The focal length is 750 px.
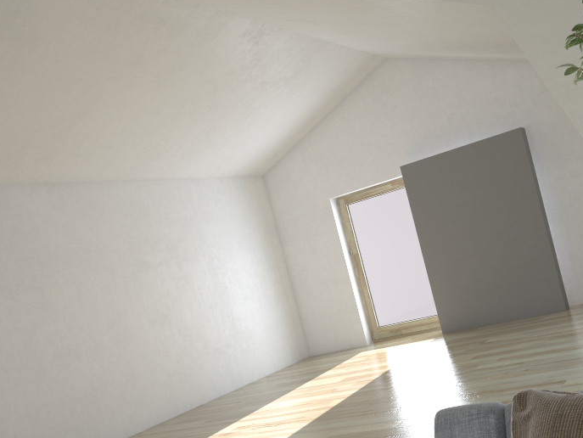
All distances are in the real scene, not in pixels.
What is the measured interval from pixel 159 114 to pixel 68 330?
240 centimetres

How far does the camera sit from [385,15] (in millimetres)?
6577

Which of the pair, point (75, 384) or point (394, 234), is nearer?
point (75, 384)

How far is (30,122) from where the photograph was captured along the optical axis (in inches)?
270

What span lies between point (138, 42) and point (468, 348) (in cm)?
443

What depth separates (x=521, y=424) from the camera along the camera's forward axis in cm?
197

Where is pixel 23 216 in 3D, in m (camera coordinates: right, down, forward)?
(-2.63, -0.01, 7.53)

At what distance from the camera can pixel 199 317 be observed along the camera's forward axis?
9282mm

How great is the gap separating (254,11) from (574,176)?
4.44 metres

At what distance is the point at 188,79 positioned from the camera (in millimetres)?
7753

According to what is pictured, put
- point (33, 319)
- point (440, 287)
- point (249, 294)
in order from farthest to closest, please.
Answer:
point (249, 294) → point (440, 287) → point (33, 319)

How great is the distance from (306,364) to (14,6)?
6158 mm

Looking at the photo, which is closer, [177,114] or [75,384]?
[75,384]

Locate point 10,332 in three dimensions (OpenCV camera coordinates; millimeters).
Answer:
(-2613, 1057, 7034)

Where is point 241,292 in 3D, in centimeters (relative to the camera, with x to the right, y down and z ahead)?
(-67, 99, 1011)

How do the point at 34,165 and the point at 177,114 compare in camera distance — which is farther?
the point at 177,114

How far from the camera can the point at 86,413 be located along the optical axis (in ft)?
24.5

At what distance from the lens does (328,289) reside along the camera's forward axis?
1085 cm

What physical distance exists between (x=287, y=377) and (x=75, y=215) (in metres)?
3.27

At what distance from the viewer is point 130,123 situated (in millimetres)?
7837

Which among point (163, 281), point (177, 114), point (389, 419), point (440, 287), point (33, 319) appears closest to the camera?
point (389, 419)

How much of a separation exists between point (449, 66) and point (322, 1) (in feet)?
13.2

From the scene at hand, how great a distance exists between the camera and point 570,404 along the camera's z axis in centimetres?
184
